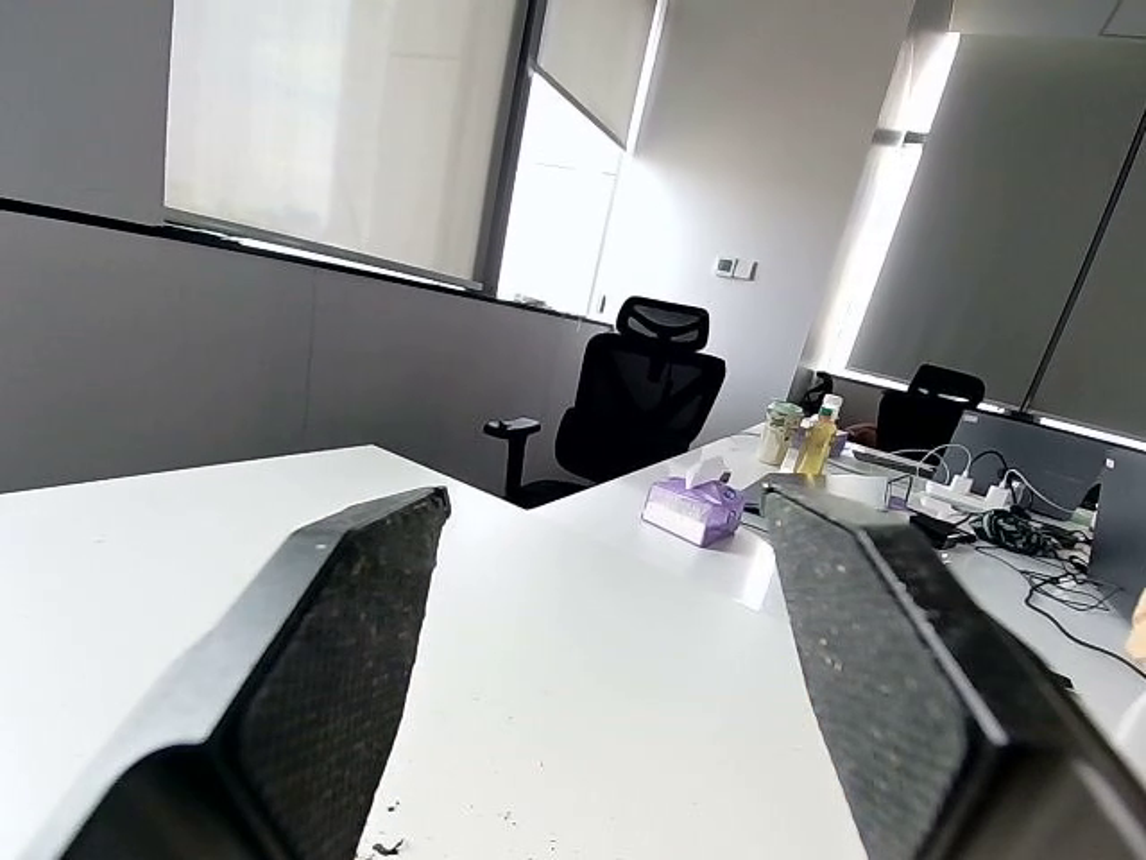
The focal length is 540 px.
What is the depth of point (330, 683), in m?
0.064
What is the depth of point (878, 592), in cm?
6.4
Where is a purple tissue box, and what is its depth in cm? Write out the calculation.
Location: (702, 515)
Endpoints: (652, 487), (736, 526)
Size in pixels = √((736 − 652)² + (526 − 487)²) = 93 px
Physical size ≈ 12.5 cm
Depth = focal length × physical size / size in pixels = 540 × 12.5 / 93 = 72.6 cm
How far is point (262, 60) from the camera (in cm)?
113.1
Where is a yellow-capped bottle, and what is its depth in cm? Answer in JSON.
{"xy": [821, 434], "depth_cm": 117.9}
